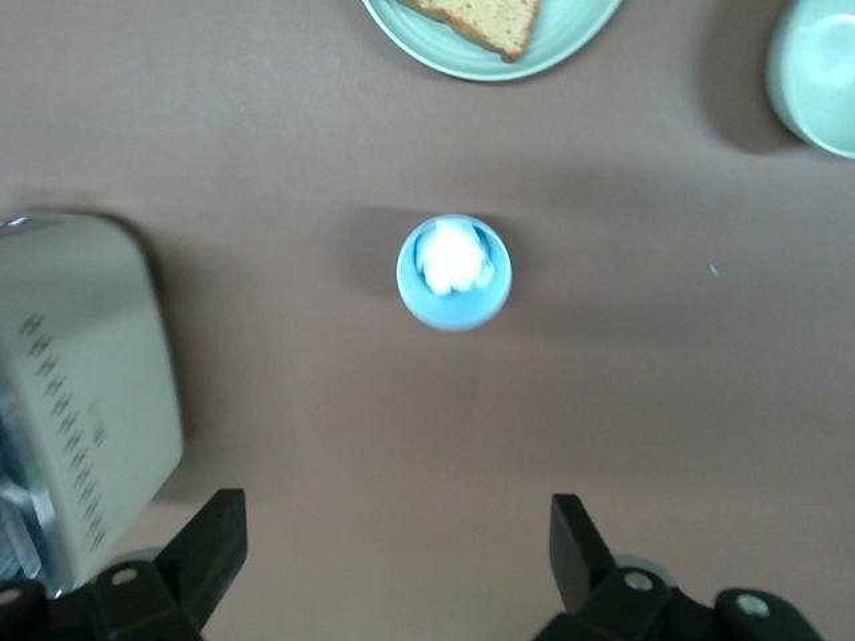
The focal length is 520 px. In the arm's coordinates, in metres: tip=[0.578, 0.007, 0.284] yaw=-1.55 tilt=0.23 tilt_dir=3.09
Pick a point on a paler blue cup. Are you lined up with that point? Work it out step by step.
Paler blue cup: at (458, 310)
Where the gripper would land: (422, 310)
Gap right in the picture ≈ 0.027 m
Gap up in the picture ≈ -0.001 m
Picture right, in the arm's axes = (cos(yaw), sin(yaw)) = (cos(-1.55), sin(-1.55)) = (0.021, -1.000)
Picture up, in the arm's axes = (-sin(yaw), cos(yaw)) = (1.000, 0.021)
Move = gap right * picture right + gap up * picture up = 0.027 * (0.021, -1.000) + (-0.001) * (1.000, 0.021) = (0.000, -0.027) m
New position = tip + move = (0.578, 0.007) + (0.000, -0.027) = (0.578, -0.020) m
Length of the move = sqrt(0.000^2 + (-0.027)^2) = 0.027 m
Lined up (within 0.02 m)? 0.027 >= 0.02, so no
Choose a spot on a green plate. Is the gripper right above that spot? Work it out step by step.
Green plate: at (565, 26)
Where the gripper would land: (422, 310)
Gap right in the picture ≈ 0.102 m
Gap up in the picture ≈ 0.196 m
Picture right, in the arm's axes = (cos(yaw), sin(yaw)) = (cos(-1.55), sin(-1.55)) = (0.021, -1.000)
Picture up, in the arm's axes = (-sin(yaw), cos(yaw)) = (1.000, 0.021)
Move = gap right * picture right + gap up * picture up = 0.102 * (0.021, -1.000) + 0.196 * (1.000, 0.021) = (0.198, -0.098) m
New position = tip + move = (0.578, 0.007) + (0.198, -0.098) = (0.776, -0.091) m
Length of the move = sqrt(0.198^2 + (-0.098)^2) = 0.221 m
Lined up (within 0.02 m)? 0.221 >= 0.02, so no
